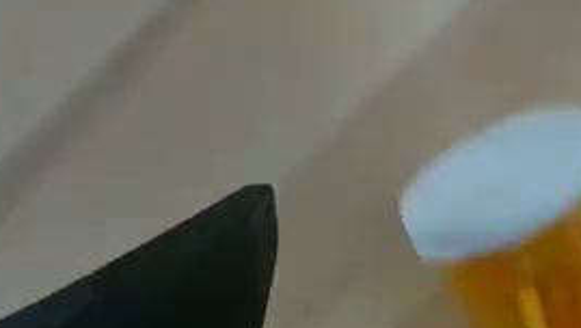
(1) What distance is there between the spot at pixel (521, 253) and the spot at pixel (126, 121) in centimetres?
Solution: 10.3
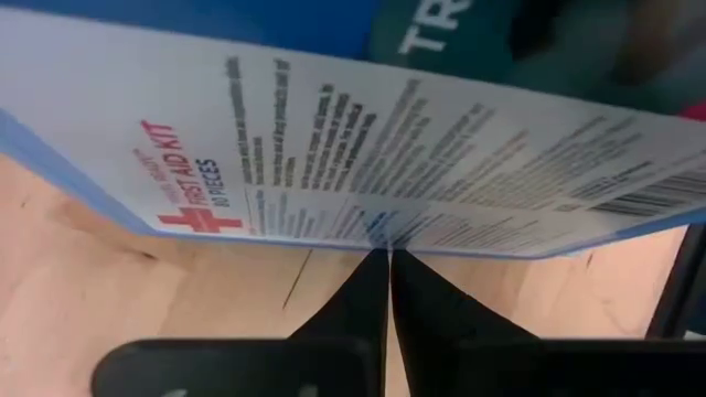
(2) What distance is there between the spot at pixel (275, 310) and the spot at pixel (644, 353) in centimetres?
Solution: 13.7
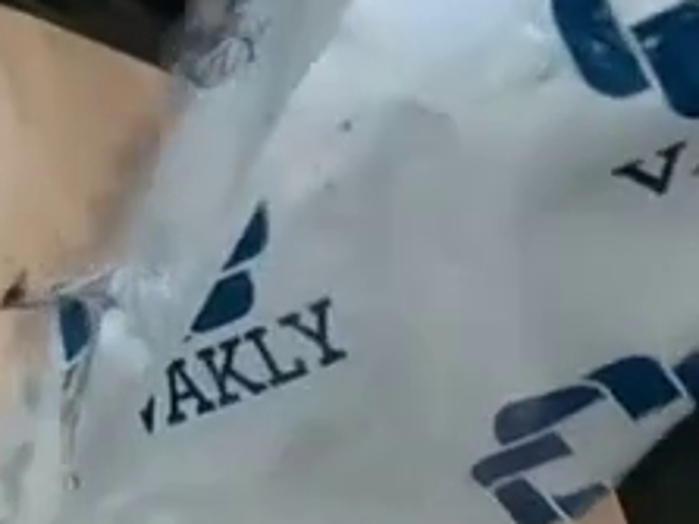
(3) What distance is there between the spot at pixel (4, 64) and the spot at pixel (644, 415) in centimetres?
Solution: 21.8
